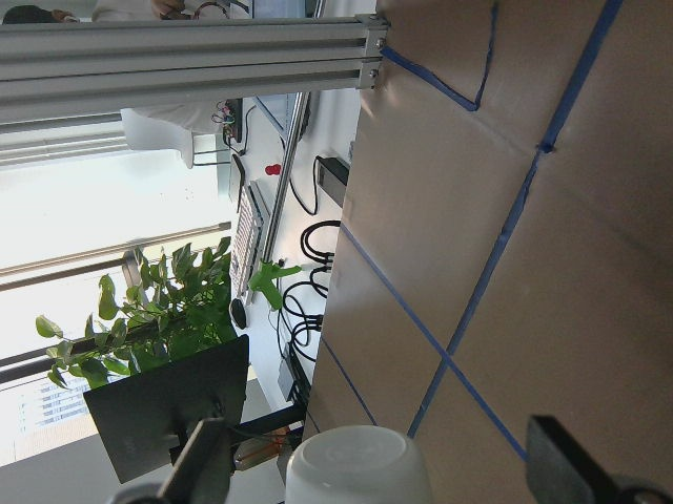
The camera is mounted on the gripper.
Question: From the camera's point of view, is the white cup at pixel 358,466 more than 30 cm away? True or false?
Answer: False.

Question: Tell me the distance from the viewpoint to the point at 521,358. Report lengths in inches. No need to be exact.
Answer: 17 in.

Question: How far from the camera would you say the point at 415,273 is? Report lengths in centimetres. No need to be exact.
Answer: 53 cm.

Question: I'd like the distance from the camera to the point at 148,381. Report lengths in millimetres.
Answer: 931 mm.

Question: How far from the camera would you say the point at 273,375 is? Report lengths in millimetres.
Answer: 1420 mm.

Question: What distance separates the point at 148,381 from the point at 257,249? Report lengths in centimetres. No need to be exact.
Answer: 41 cm.

